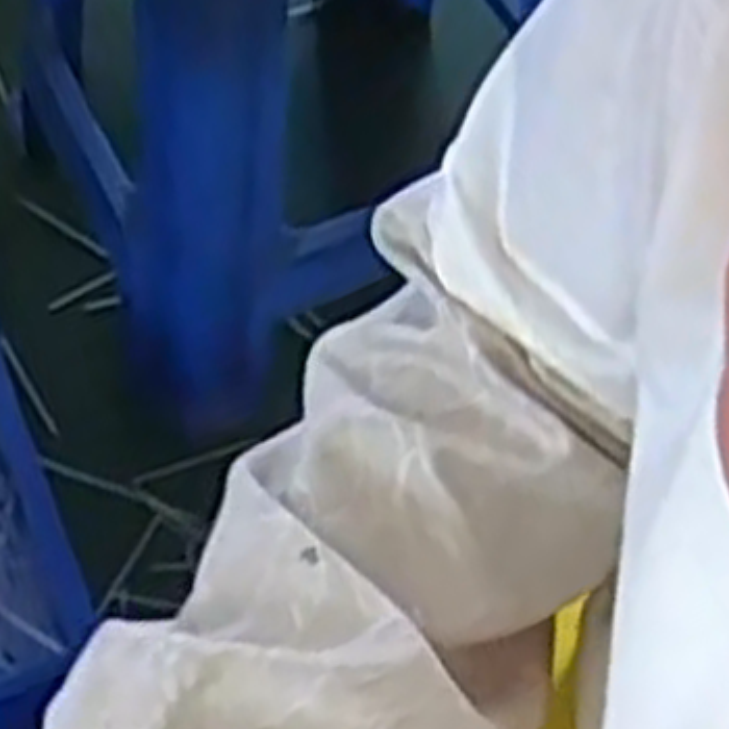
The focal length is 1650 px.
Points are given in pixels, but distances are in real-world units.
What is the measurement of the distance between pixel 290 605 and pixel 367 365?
8.3 centimetres

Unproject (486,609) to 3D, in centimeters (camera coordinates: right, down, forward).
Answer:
(3.1, 6.1, 42.9)

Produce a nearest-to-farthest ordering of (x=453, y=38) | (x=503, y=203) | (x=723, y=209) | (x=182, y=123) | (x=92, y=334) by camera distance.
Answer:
(x=723, y=209) → (x=503, y=203) → (x=182, y=123) → (x=92, y=334) → (x=453, y=38)

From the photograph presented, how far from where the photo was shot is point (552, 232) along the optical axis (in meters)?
0.414

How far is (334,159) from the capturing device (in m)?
1.643

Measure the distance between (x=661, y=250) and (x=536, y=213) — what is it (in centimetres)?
8.8

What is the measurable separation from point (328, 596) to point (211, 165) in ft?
2.772

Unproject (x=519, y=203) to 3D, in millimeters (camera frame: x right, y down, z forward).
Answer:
(40, -42, 427)

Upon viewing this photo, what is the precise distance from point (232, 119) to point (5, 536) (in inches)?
13.99

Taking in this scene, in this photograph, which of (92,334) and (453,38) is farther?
(453,38)

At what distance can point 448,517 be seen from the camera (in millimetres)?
431

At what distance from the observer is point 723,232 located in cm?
32.2

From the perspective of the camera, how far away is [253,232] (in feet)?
4.121

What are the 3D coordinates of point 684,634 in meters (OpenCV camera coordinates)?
(0.060, 0.050, 0.321)

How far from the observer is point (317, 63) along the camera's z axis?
1658mm

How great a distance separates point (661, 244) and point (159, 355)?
1030mm

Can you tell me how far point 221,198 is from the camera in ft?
4.060

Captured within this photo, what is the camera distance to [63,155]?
1.568 meters

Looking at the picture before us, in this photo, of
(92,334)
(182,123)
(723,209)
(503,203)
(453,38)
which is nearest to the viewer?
(723,209)

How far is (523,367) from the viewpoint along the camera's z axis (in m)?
0.439

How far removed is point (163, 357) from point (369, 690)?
3.201ft

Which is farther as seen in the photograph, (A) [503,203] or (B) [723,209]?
(A) [503,203]

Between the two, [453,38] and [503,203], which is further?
[453,38]
